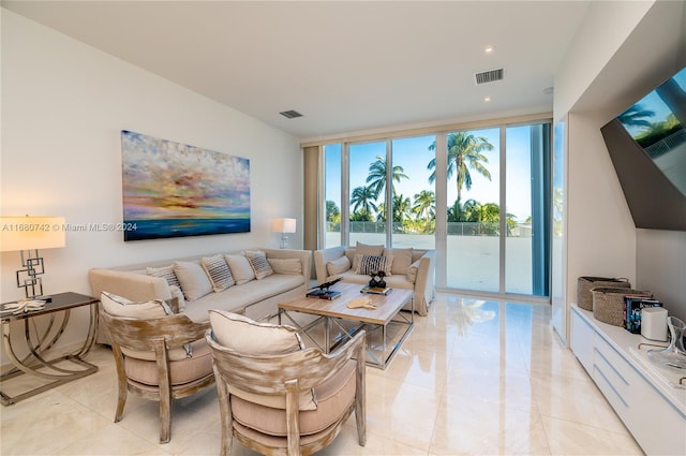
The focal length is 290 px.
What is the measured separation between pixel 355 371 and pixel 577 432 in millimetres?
1409

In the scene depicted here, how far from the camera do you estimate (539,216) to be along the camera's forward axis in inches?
179

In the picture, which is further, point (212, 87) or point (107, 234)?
point (212, 87)

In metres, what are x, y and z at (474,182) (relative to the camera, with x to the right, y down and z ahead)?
(2.18, -0.75, 4.89)

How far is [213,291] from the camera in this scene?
346 cm

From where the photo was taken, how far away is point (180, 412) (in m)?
2.01

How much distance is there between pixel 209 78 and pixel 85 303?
2697 mm

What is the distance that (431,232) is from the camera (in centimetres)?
514

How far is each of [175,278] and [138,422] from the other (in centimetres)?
152

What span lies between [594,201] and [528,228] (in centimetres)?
194

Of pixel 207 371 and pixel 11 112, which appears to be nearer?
pixel 207 371

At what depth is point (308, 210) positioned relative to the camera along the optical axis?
6105 millimetres

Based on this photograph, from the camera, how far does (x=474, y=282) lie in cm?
492

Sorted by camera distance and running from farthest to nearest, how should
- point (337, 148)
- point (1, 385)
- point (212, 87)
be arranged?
point (337, 148) > point (212, 87) > point (1, 385)

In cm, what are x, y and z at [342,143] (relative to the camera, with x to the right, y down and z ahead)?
(-1, -167, 583)

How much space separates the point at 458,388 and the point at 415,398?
372 mm

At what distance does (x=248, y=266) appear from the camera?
4.06m

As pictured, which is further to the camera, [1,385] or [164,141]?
[164,141]

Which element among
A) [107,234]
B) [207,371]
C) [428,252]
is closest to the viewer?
[207,371]

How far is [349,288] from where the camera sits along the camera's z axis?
3.61 meters

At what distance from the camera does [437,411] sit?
2.00 m

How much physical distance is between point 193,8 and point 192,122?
1.76 metres

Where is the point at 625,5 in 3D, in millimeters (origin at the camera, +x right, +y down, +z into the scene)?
(1628, -1279, 1700)
